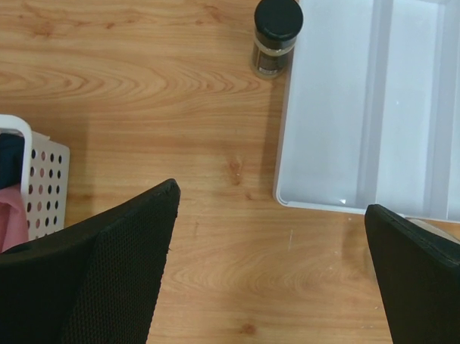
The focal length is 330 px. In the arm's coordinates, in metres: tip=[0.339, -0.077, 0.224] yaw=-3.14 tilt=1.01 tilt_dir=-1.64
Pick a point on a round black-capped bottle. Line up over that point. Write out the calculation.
Round black-capped bottle: at (278, 10)
Where the gripper would land: (251, 207)
Offset right in the picture ~ 0.012 m
Offset up in the picture ~ 0.161 m
Picture right, in the arm's axes = (cos(yaw), sin(yaw)) = (cos(-3.14), sin(-3.14)) = (-1.000, -0.002)
Picture up, in the arm's axes = (-sin(yaw), cos(yaw)) = (0.002, -1.000)
Move = offset right * picture right + offset up * picture up = 0.012 * (-1.000, -0.002) + 0.161 * (0.002, -1.000) = (-0.012, -0.161) m
Target = tip + move = (0.339, -0.077) + (-0.012, -0.161) = (0.327, -0.238) m
Length of the move = sqrt((-0.012)**2 + (-0.161)**2) = 0.161 m
Lined up already (within 0.02 m)? 0.161 >= 0.02, so no
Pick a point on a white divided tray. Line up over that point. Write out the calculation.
White divided tray: at (425, 134)
Where the gripper would land: (251, 207)
Offset right in the picture ~ 0.200 m
Offset up in the picture ~ 0.089 m
Picture right, in the arm's axes = (cos(yaw), sin(yaw)) = (cos(-3.14), sin(-3.14)) = (-1.000, -0.002)
Picture up, in the arm's axes = (-sin(yaw), cos(yaw)) = (0.002, -1.000)
Move = offset right * picture right + offset up * picture up = 0.200 * (-1.000, -0.002) + 0.089 * (0.002, -1.000) = (-0.200, -0.089) m
Target = tip + move = (0.339, -0.077) + (-0.200, -0.089) = (0.139, -0.166) m
Length of the move = sqrt((-0.200)**2 + (-0.089)**2) = 0.219 m
Lined up already (within 0.02 m)? 0.219 >= 0.02, so no
